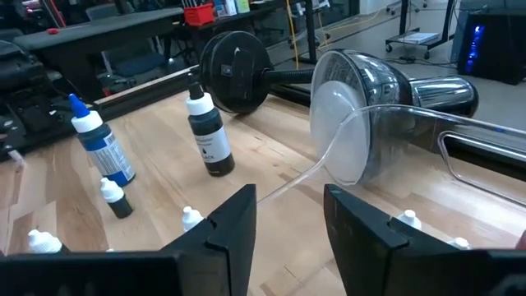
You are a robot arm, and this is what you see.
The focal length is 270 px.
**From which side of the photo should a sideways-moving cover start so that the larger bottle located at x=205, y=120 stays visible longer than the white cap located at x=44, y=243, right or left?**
Left.

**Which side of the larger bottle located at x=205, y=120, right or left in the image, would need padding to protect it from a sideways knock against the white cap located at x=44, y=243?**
Left.

